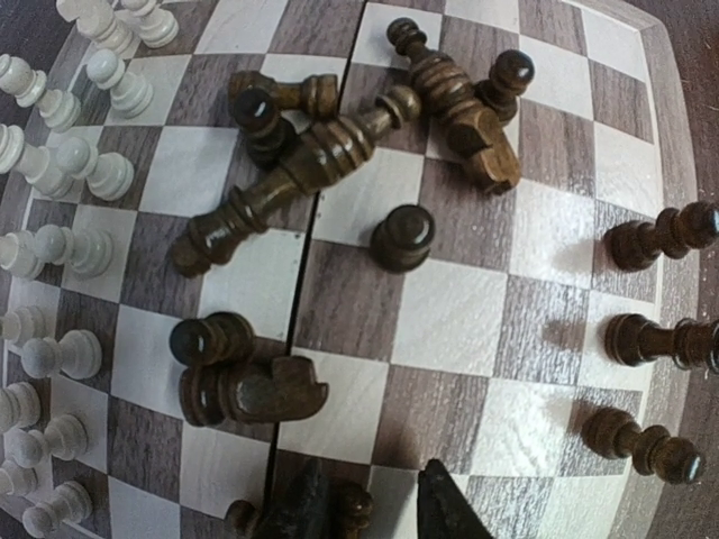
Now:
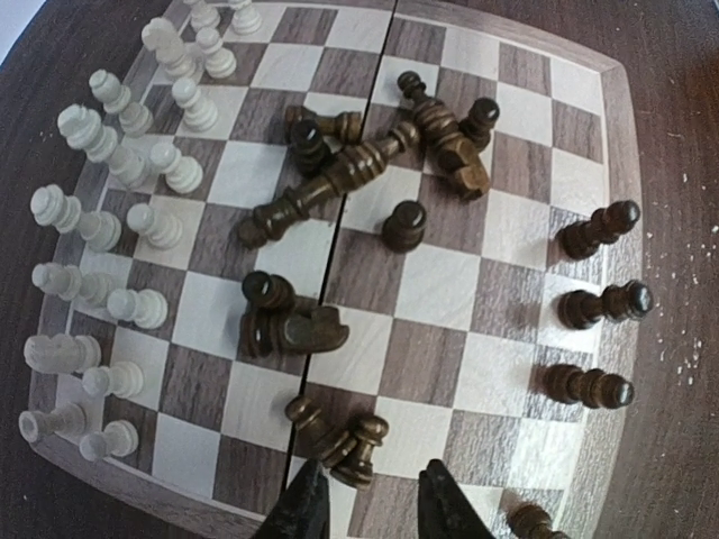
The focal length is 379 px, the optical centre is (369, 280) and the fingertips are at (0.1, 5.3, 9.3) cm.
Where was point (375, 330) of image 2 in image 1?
[365, 382]
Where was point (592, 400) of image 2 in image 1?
[649, 468]
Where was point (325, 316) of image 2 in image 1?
[292, 373]
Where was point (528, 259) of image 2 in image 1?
[569, 274]
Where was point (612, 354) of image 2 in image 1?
[663, 388]
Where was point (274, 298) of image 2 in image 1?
[218, 352]
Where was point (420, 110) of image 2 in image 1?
[420, 69]
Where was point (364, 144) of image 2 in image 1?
[341, 120]
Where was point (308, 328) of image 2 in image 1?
[270, 392]
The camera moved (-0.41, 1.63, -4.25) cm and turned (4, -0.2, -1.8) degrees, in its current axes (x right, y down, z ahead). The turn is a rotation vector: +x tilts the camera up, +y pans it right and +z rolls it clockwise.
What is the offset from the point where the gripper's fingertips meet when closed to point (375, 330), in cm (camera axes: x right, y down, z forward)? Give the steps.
Same point in image 1: (365, 382)
Lens distortion: small
Without the rotation = (365, 382) rotated by (-4, 0.2, 1.8) degrees = (363, 411)
Shift in y = 411 - 330 = 81 px
Pixels from centre = 411 - 280 = 131 px
Depth = (focal length * move down - pixels from centre * move ahead) / shift = (379 * 1.63 - 131 * (-4.25)) / 81 = (617.77 - (-556.75)) / 81 = 1174.52 / 81 = 14.5 cm
Right of the camera = (x - centre x) * depth / focal length = (375 - 369) * 14.5 / 379 = 0.2 cm
Down from the camera = (y - centre y) * depth / focal length = (330 - 280) * 14.5 / 379 = 1.9 cm
From the fingertips = (right, down, depth) - fingertips = (0.2, 1.9, 14.5) - (0.1, 5.3, 9.3) = (0.1, -3.4, 5.2) cm
Between the fingers? no
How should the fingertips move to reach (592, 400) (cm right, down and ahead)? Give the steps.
Same point in image 1: (649, 468)
Lens distortion: too large to triangulate
Depth ≈ 11.2 cm
Right of the camera ≈ 7.8 cm
Down from the camera ≈ 4.2 cm
From the fingertips = (right, down, depth) - fingertips = (7.8, 4.2, 11.2) - (0.1, 5.3, 9.3) = (7.7, -1.1, 1.9) cm
Between the fingers? no
